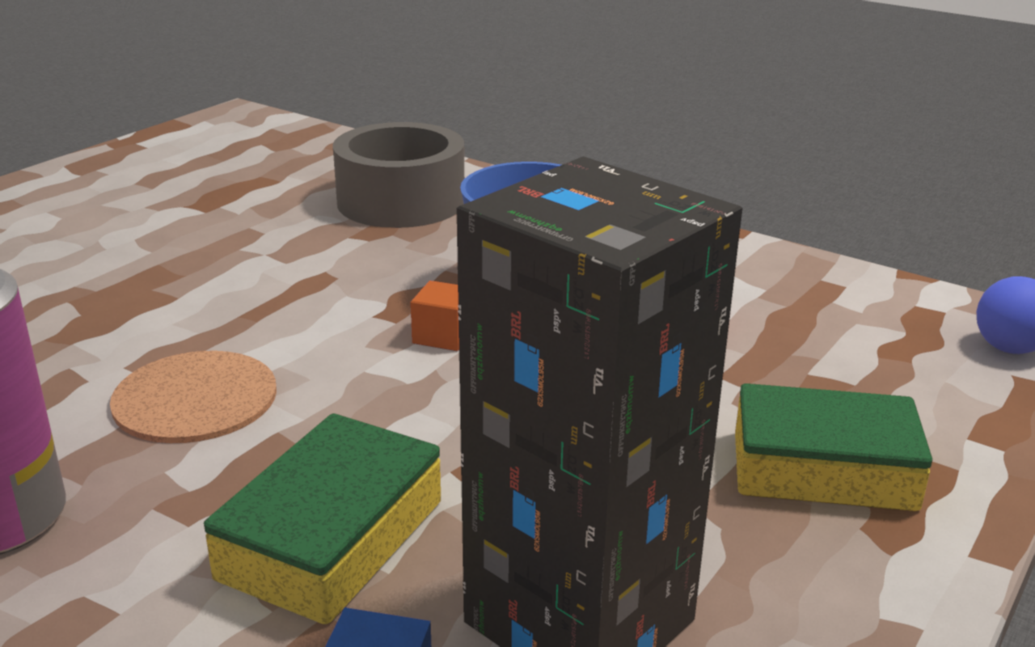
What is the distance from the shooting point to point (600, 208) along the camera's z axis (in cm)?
37.9

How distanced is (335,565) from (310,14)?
4308 millimetres

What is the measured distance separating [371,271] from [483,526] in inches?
14.11

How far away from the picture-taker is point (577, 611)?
1.361 ft

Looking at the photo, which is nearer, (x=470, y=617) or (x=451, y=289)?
(x=470, y=617)

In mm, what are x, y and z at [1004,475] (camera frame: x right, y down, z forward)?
(248, 78, 567)

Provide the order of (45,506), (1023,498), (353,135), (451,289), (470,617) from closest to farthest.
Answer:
1. (470,617)
2. (45,506)
3. (1023,498)
4. (451,289)
5. (353,135)

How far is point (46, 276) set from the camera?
0.75 metres

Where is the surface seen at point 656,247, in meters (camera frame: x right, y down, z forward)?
(0.044, -0.024, 0.353)

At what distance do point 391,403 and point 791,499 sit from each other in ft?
0.72

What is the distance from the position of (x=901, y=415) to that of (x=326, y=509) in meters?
0.29

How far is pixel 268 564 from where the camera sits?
0.47 meters

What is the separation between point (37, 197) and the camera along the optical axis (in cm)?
87.3

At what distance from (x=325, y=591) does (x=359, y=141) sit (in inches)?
18.98

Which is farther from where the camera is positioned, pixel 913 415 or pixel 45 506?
pixel 913 415

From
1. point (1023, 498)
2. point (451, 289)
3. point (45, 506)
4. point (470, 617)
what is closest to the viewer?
point (470, 617)

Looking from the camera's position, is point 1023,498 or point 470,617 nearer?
point 470,617

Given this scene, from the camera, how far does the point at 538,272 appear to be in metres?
0.36

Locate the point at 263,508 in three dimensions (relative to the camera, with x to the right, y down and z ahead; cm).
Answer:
(-11.1, 8.0, 48.5)

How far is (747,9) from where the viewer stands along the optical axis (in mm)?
4648

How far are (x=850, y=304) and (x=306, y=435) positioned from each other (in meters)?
0.38

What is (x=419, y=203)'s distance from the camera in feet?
2.70

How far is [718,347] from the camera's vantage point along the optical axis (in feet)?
1.33
